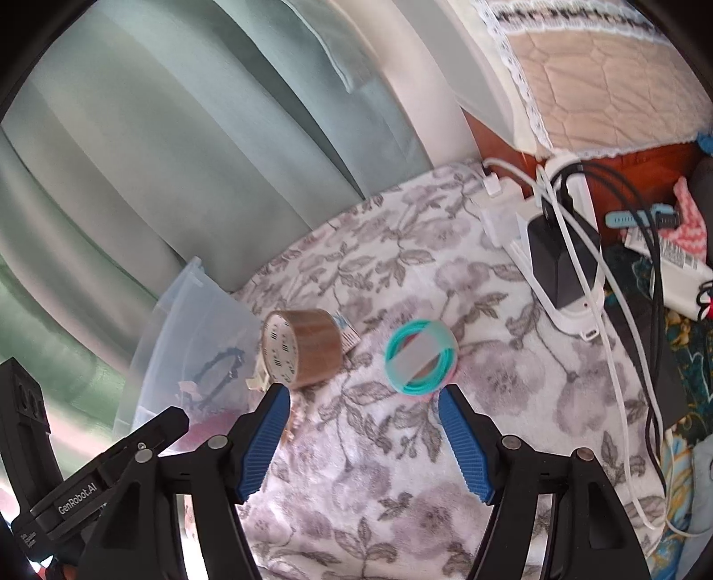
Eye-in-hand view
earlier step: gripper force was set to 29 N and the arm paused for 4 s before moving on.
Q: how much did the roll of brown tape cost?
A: i can't tell what the tape cost from a photo.
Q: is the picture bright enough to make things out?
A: yes, it's well lit
Q: How far apart, point to point, are the bin at [196, 348] and pixel [382, 396]? (in centimeters) Number only.
A: 25.0
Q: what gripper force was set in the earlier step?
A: the gripper force was set to 29 N.
Q: What is the distance between the camera and pixel [429, 148]? (in centimeters) Number only.
A: 38.8
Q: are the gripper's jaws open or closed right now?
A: the gripper is open, with a wide gap between its two blue pads.
